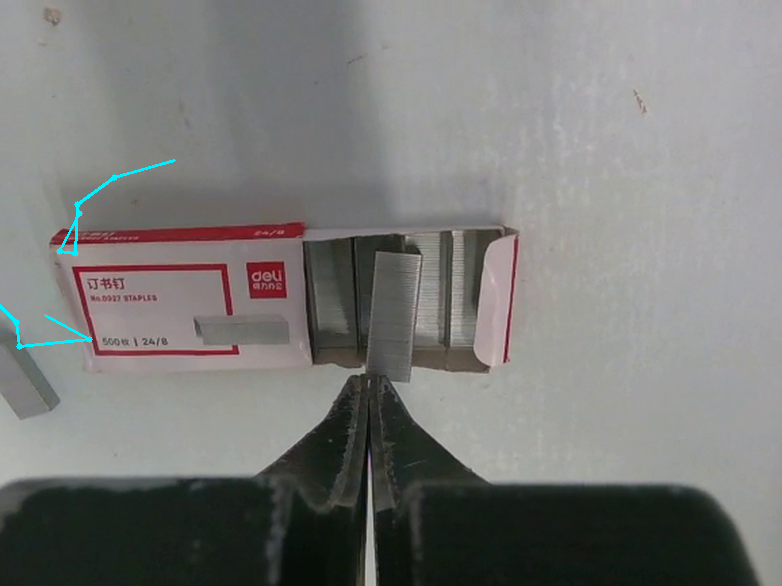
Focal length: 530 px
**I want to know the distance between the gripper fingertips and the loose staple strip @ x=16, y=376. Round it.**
4 inches

